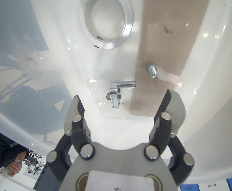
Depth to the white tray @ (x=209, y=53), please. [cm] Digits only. 8.7
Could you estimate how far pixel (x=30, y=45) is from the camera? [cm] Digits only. 10.6
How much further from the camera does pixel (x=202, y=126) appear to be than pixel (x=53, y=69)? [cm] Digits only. 5.3
